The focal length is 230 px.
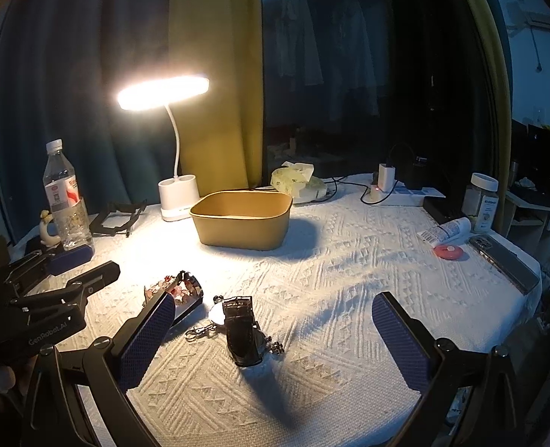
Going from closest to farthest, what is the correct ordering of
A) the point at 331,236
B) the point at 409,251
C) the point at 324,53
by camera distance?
the point at 409,251 < the point at 331,236 < the point at 324,53

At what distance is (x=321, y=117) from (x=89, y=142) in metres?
0.652

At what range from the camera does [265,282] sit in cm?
28.4

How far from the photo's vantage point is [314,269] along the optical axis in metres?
0.300

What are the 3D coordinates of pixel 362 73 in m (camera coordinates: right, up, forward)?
(0.309, 0.530, 0.652)

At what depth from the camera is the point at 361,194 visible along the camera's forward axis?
1.805 ft

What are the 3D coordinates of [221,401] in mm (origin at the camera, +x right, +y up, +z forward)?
(-44, -145, 144)

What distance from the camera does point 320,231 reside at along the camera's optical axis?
1.296 ft

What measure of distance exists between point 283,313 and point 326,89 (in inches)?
25.67

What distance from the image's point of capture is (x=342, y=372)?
0.165 metres

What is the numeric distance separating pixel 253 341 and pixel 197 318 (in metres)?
0.105

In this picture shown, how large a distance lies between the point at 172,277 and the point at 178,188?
270 millimetres

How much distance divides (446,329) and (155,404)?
0.296 meters

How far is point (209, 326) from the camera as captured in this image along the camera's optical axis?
21.9 centimetres

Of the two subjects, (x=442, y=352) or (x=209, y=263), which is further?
(x=209, y=263)

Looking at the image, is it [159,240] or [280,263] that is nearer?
[280,263]

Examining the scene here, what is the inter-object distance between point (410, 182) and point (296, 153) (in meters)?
0.323

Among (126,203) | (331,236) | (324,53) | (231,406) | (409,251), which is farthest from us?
(324,53)

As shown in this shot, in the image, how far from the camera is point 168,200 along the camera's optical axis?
1.592 ft

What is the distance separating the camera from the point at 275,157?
626 millimetres

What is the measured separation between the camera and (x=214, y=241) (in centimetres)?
36.2

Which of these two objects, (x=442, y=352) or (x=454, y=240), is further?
(x=454, y=240)

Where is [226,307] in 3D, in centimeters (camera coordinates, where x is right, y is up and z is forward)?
(-3.7, -6.3, 16.6)
